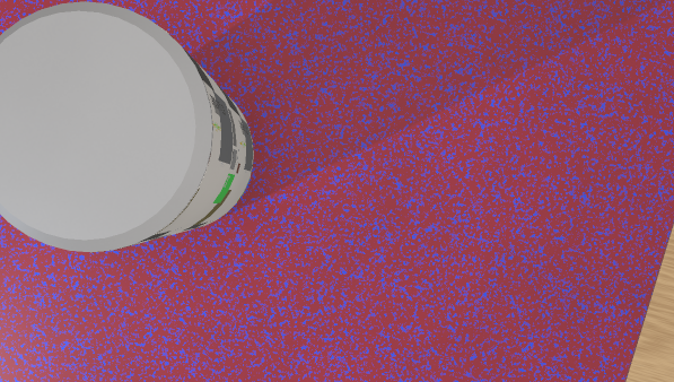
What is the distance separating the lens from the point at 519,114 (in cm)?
27.4

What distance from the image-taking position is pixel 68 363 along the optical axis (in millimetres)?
267

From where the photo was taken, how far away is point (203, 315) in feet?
0.883

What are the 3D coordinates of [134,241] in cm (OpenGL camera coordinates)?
(-6.1, -1.5, -16.3)

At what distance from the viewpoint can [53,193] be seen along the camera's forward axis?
0.521 ft

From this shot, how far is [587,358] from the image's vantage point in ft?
0.901

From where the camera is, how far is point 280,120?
10.67 inches

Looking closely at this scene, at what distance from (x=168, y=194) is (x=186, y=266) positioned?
11.8 centimetres

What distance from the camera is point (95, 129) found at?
0.523 feet

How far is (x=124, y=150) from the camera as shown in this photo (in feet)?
0.524

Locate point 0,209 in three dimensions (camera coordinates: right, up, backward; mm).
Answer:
(-100, -6, -161)

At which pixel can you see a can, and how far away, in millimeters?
[102, 131], 160 millimeters
